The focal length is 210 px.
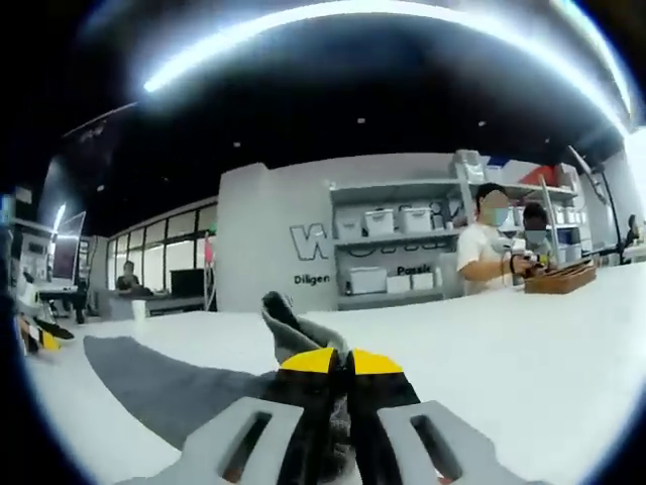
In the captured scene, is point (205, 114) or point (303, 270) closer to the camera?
point (205, 114)

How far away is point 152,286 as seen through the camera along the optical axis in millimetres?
3771

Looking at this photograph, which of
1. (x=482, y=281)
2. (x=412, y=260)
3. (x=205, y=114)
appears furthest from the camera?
(x=412, y=260)

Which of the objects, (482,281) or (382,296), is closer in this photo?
(482,281)

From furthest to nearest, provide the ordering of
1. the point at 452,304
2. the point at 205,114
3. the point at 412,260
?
the point at 412,260 > the point at 205,114 > the point at 452,304

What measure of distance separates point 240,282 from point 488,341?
2.956 m

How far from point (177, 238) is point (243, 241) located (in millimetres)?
2409

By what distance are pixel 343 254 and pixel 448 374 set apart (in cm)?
246.4

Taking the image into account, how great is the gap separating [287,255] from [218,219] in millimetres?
1216

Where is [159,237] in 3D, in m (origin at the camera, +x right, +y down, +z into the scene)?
(-4.215, -0.349, 3.870)

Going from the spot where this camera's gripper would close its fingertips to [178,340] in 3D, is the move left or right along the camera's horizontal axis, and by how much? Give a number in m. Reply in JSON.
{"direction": "left", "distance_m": 0.442}

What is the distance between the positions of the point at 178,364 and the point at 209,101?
2.359 meters

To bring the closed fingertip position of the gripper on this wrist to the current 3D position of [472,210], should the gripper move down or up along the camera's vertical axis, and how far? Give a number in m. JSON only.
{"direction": "up", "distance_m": 0.497}

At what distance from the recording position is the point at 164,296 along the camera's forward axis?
2.028 meters

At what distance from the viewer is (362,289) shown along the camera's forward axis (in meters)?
2.230

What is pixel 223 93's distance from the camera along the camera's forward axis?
1.450 metres

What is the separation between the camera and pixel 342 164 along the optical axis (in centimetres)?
287.4

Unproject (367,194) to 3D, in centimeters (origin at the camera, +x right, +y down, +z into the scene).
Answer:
(37.4, -66.2, 237.3)

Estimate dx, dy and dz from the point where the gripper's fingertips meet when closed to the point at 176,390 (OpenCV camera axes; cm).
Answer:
(-21.4, 12.0, 4.4)

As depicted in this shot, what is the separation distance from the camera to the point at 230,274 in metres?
2.761

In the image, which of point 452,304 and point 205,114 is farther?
point 205,114

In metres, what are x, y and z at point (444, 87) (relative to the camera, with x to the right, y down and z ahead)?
(1.152, -1.738, 1.528)

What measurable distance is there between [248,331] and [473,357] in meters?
0.601

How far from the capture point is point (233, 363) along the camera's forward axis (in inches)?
13.03

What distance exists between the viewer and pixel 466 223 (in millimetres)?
2455

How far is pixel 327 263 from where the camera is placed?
8.897 feet

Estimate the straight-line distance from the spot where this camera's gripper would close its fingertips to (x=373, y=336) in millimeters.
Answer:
405
